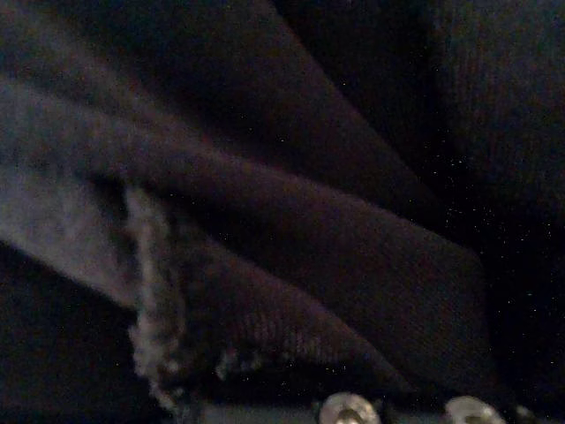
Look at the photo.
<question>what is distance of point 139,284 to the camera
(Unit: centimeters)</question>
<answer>6.7</answer>
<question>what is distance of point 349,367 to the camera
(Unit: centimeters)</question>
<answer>6.4</answer>
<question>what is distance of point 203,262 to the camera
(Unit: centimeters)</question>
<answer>6.9</answer>
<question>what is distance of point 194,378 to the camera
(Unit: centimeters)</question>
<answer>6.8</answer>
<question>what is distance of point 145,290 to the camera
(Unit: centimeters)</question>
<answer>6.7</answer>
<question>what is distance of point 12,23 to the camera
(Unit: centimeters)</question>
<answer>6.6</answer>
